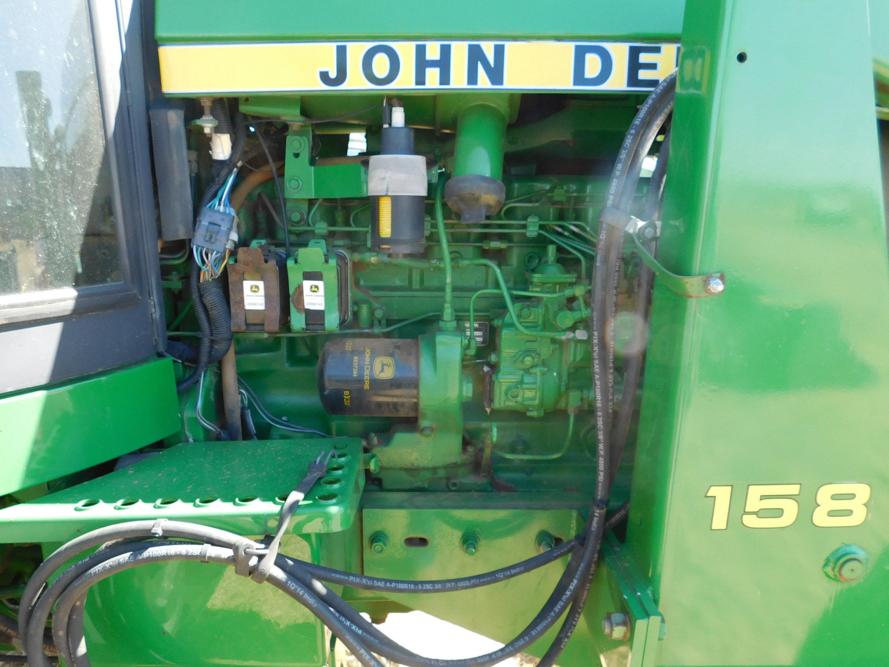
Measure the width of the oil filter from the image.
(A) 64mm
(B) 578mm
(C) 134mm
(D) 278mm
(C) 134mm
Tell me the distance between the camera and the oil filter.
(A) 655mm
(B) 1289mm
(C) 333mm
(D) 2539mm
(B) 1289mm
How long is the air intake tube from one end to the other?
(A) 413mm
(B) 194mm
(B) 194mm
